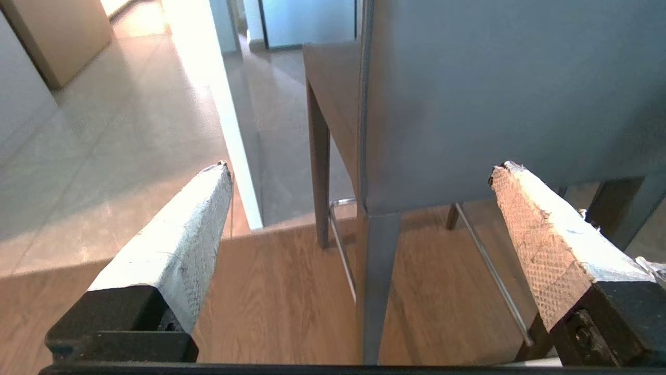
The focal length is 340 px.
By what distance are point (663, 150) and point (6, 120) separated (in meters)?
1.951

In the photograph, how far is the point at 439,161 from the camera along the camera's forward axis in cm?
28.9

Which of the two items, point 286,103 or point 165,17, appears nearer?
point 286,103

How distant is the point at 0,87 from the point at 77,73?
767 millimetres

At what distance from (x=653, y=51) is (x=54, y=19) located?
8.504 ft

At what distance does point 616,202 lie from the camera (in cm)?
40.7

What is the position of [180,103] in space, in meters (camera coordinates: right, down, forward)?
(-0.765, -0.445, 1.681)

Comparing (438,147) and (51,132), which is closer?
(438,147)

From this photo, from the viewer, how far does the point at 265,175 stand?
4.024 feet

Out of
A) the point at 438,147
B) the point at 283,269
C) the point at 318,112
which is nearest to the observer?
the point at 438,147

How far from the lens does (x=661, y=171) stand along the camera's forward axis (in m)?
0.355

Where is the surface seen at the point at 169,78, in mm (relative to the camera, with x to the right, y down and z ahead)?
(-942, -653, 1930)

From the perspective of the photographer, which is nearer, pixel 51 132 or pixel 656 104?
pixel 656 104

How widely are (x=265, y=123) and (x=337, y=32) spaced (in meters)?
1.160

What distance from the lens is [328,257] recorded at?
940 mm

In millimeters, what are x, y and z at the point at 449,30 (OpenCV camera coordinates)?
(75, -105, 217)

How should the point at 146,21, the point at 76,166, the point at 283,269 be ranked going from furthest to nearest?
1. the point at 146,21
2. the point at 76,166
3. the point at 283,269

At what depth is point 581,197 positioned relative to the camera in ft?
3.605

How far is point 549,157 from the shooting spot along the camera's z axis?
0.311 meters

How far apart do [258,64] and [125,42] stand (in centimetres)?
122.4

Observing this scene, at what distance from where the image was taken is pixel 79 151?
4.481 feet

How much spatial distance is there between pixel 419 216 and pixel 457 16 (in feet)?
2.929

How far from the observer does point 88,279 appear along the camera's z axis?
890 mm
